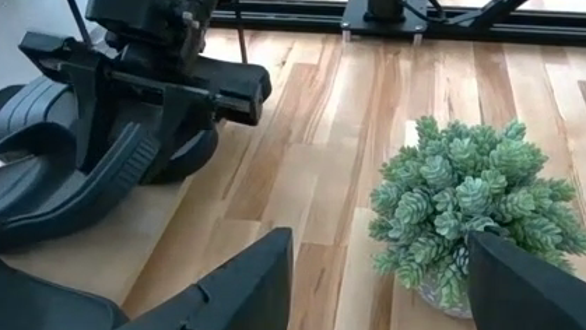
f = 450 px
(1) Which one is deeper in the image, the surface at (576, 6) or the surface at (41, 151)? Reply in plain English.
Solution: That would be the surface at (576, 6).
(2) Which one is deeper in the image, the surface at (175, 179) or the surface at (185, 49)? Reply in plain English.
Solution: That would be the surface at (175, 179).
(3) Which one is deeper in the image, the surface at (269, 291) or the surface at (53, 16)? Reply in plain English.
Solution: That would be the surface at (53, 16).
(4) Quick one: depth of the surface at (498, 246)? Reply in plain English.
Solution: I'd estimate 3.5 inches.
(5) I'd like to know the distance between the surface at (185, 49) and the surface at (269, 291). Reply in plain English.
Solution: Close to 12.6 inches.
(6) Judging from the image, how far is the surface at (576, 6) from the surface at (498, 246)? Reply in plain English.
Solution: I get 31.4 inches.
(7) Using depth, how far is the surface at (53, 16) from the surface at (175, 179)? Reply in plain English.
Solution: Close to 118.3 inches.
